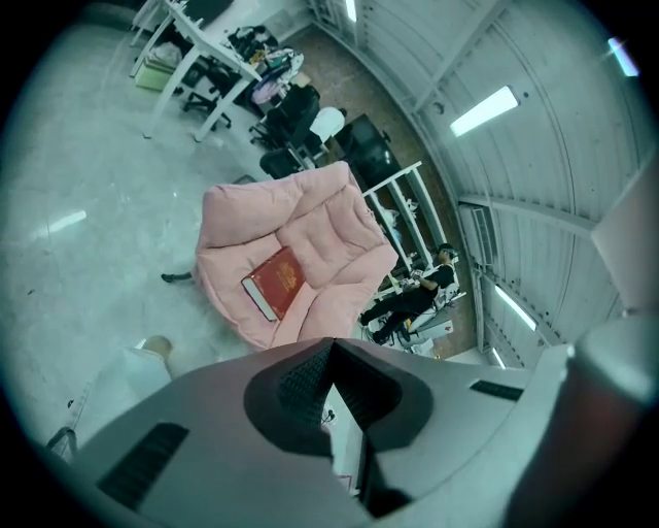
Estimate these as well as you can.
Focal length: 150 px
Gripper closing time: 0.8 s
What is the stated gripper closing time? The stated gripper closing time is 0.8 s.
How far is the surface at (254, 248) from where the picture was taken? 0.517 m
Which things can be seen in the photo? A pink cushioned chair, a red book, a white table, office chairs, a seated person and ceiling lights are in view.
I need to know if the book located at (272, 284) is closer than 1 m to the camera. Write 1 for yes and 0 for no. 1
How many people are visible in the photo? One person
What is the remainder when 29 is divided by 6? The remainder is 5
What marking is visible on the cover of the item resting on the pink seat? The cover bears a gold-coloured marking on a red background.
